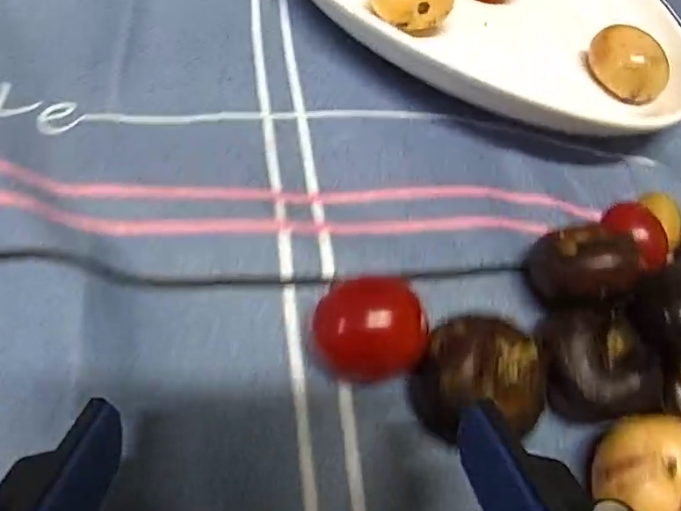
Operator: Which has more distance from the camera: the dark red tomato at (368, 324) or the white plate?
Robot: white plate
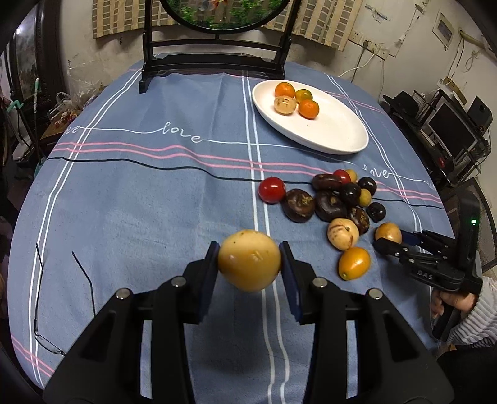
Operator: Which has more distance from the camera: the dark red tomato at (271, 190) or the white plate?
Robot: white plate
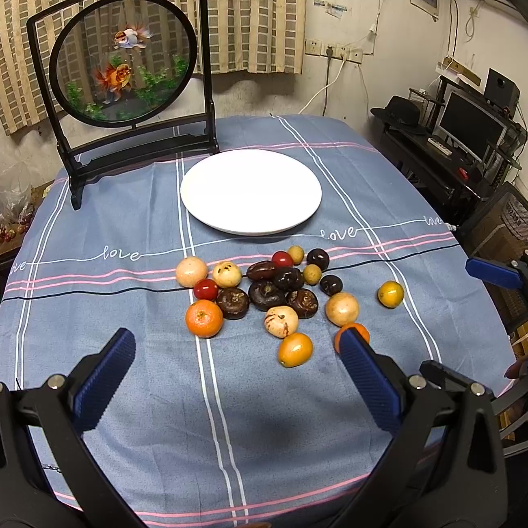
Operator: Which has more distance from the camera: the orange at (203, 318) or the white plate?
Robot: white plate
